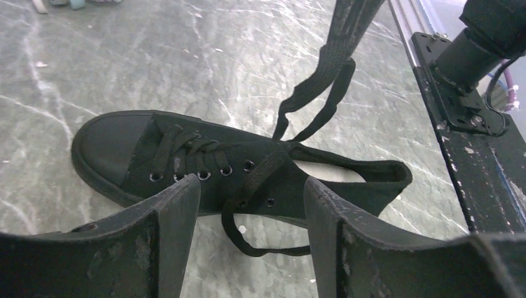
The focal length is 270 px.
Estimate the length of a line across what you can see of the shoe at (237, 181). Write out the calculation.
Real span: about 8.4 cm
Endpoints: (226, 232), (248, 132)
Apparent span = sqrt((248 - 226)^2 + (232 - 132)^2) = 102 px
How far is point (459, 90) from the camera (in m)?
0.360
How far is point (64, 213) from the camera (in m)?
0.203
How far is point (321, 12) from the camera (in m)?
0.433
